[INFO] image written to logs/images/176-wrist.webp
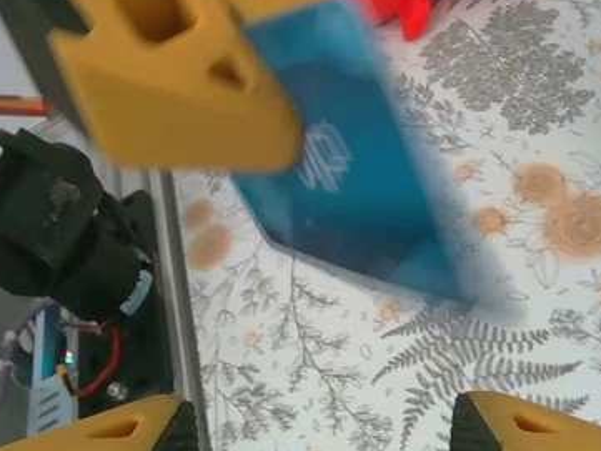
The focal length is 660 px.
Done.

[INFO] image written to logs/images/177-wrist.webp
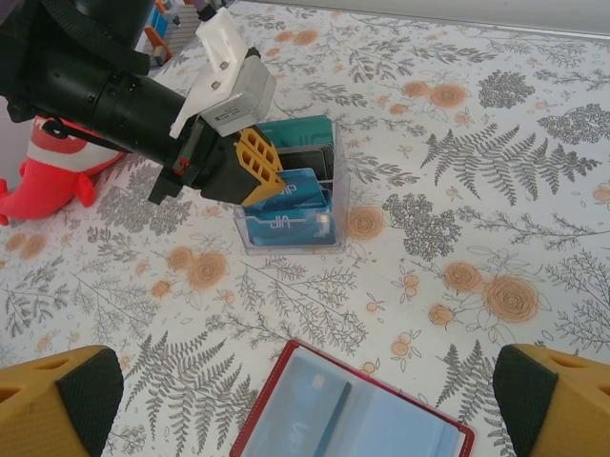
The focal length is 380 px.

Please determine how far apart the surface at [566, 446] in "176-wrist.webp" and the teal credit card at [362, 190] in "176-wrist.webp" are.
About 4.8 centimeters.
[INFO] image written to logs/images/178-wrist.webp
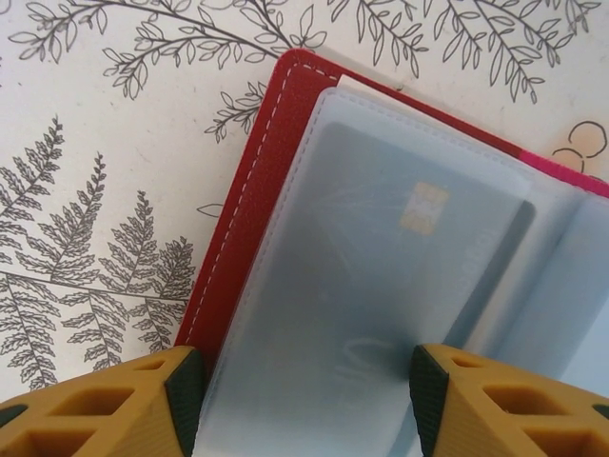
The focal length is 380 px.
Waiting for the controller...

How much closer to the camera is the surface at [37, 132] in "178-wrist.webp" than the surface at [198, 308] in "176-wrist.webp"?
38.3 centimeters.
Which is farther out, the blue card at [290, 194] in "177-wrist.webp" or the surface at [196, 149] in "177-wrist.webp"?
The blue card at [290, 194] in "177-wrist.webp".
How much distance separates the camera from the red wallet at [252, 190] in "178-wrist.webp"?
About 8.6 centimeters.
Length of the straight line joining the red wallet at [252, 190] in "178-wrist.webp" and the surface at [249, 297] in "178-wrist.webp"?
About 2.5 centimeters.
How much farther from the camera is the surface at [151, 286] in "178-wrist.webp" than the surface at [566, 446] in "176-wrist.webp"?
2.2 centimeters.
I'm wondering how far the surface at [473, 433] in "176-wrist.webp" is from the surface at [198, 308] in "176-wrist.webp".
About 40.0 centimeters.
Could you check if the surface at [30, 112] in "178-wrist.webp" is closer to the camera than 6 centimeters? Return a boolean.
False
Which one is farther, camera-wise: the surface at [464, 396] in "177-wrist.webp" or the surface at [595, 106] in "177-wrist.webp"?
The surface at [595, 106] in "177-wrist.webp".
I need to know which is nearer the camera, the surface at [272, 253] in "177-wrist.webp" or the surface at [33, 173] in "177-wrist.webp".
The surface at [272, 253] in "177-wrist.webp".
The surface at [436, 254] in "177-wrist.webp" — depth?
About 34.2 centimeters.
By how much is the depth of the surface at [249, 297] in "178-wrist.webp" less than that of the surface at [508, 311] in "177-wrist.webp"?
21.2 centimeters.
